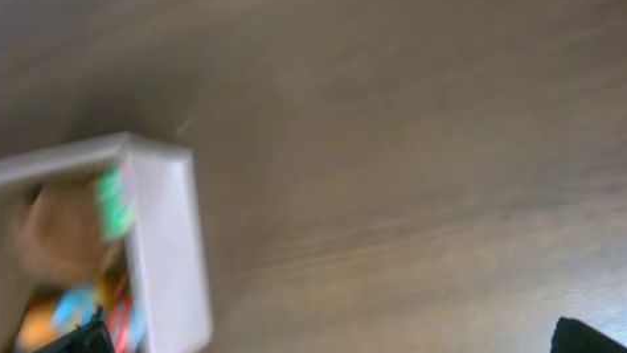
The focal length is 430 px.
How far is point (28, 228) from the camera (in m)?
0.362
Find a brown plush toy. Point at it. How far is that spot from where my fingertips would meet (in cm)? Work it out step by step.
Where the fingertips would meet: pixel (320, 345), depth ≈ 9.5 cm
Brown plush toy: pixel (68, 255), depth ≈ 37.2 cm
Forward = object depth - fingertip depth = 37.2 - 9.5 = 27.7 cm
Right of the fingertips ≈ -22.1 cm
Down from the fingertips ≈ 2.5 cm
Straight-line distance = sqrt(forward^2 + right^2 + down^2) = sqrt(27.7^2 + (-22.1)^2 + 2.5^2) = 35.5 cm
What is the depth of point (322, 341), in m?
0.403
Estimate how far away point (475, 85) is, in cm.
38.4
